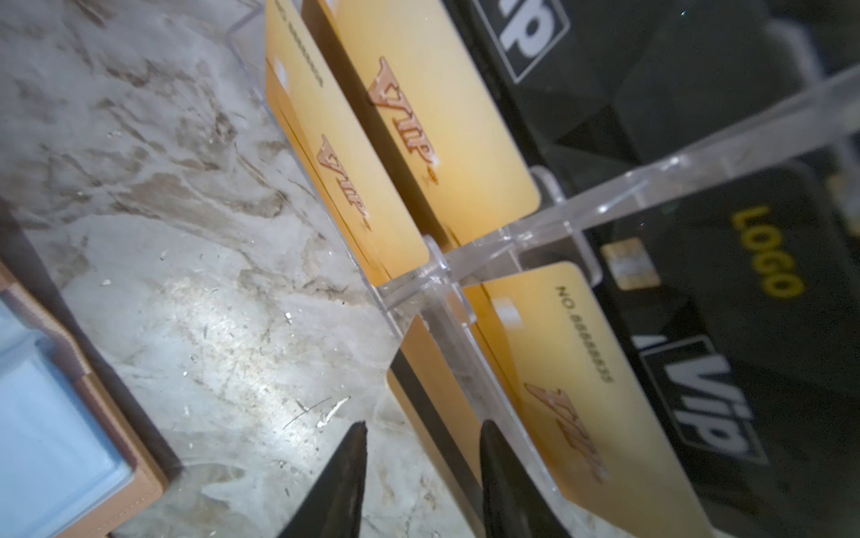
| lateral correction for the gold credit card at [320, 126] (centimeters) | left 3.4 |
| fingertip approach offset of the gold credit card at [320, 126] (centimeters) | 4.4 |
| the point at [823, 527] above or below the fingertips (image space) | below |
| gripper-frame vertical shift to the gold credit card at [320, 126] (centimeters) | up 8.2 |
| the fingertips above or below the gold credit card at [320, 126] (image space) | below |
